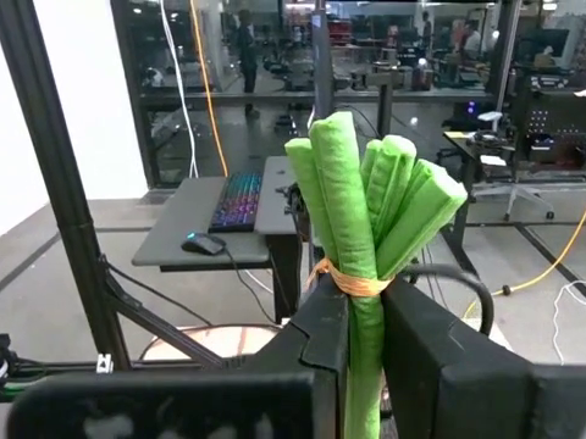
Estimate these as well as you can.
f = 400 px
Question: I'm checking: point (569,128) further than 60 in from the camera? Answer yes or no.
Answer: yes

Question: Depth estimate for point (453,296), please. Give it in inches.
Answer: roughly 88.6 in

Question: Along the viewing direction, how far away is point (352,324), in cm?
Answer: roughly 9.0 cm

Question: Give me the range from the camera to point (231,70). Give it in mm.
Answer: roughly 3527 mm

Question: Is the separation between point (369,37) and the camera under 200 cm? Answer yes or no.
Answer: no

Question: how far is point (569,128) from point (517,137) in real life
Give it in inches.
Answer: roughly 10.2 in

